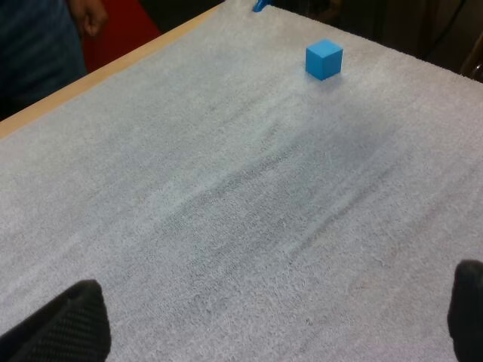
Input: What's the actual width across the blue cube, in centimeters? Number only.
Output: 5.3
